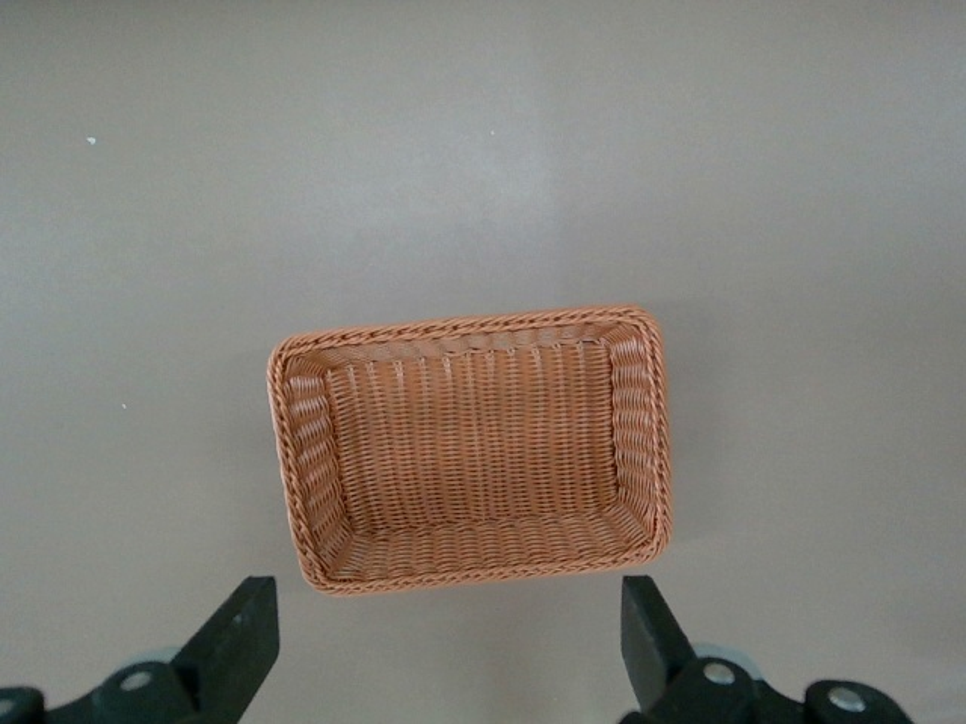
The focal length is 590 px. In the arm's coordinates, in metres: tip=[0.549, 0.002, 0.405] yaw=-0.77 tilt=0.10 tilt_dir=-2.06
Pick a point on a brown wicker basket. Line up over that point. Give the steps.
Brown wicker basket: at (470, 566)
Going straight down, the gripper lands at: (464, 355)
Gap right in the picture ~ -0.001 m
Gap up in the picture ~ -0.190 m
Picture right, in the arm's axes = (cos(yaw), sin(yaw)) = (cos(-0.77), sin(-0.77)) = (0.718, -0.696)
Picture up, in the arm's axes = (-sin(yaw), cos(yaw)) = (0.696, 0.718)
Move = gap right * picture right + gap up * picture up = -0.001 * (0.718, -0.696) + (-0.190) * (0.696, 0.718) = (-0.133, -0.136) m
New position = tip + move = (0.549, 0.002) + (-0.133, -0.136) = (0.416, -0.134) m
Distance to move = sqrt((-0.133)**2 + (-0.136)**2) = 0.190 m
Lined up already (within 0.02 m)? 0.190 >= 0.02, so no
